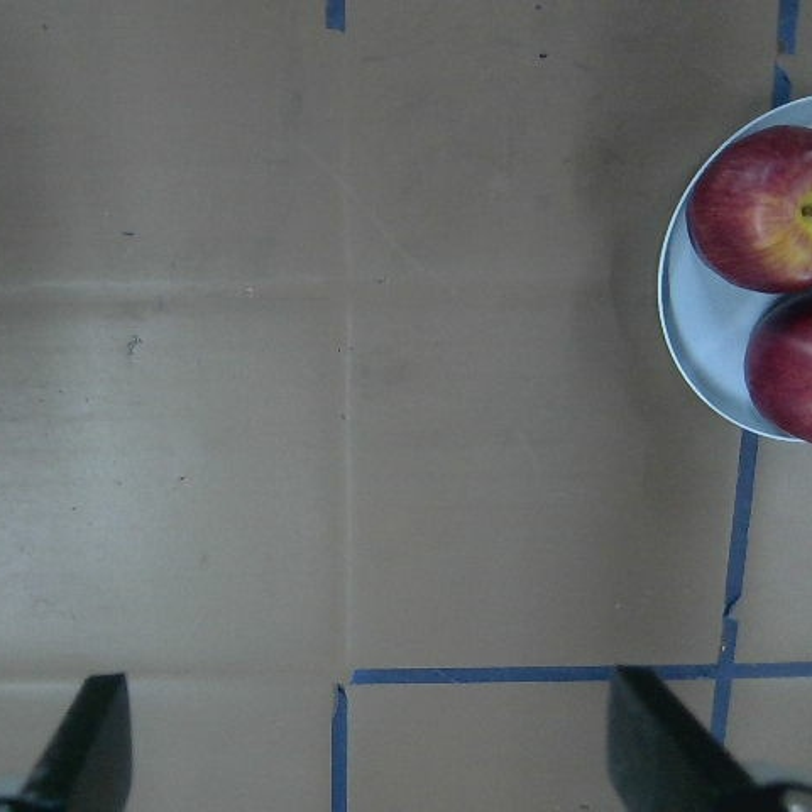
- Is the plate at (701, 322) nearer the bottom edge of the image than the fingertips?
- No.
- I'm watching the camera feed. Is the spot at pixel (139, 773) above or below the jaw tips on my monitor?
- Below.
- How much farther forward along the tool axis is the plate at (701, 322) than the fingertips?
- 28.2 centimeters.
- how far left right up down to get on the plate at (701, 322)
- Right: 20.3 centimeters, then up: 7.7 centimeters.
